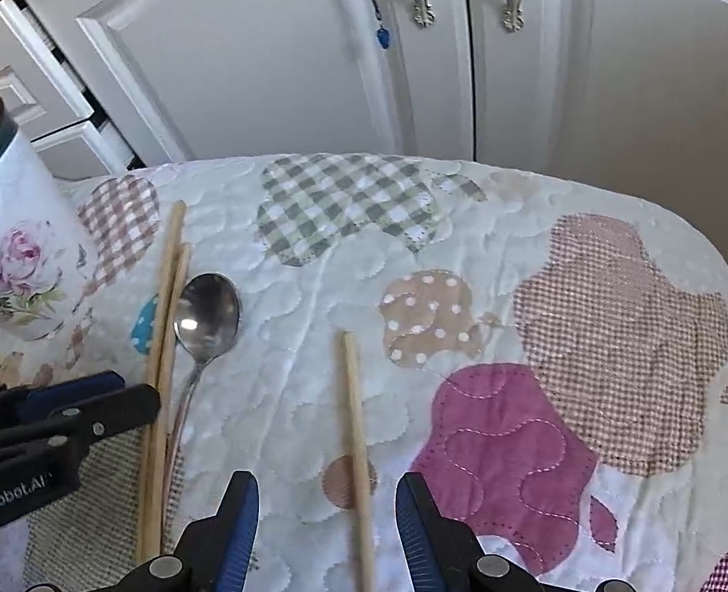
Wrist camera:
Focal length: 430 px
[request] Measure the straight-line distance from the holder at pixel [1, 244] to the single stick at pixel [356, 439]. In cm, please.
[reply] About 21.5 cm.
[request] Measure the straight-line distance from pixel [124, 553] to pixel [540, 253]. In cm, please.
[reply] About 24.6 cm.
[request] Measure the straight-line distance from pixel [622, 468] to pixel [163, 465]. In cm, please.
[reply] About 20.2 cm.
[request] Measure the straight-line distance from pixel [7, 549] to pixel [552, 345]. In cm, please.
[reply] About 31.5 cm.
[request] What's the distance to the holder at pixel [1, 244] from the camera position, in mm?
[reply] About 173 mm.
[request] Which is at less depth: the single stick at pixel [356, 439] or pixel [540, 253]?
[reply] The single stick at pixel [356, 439].
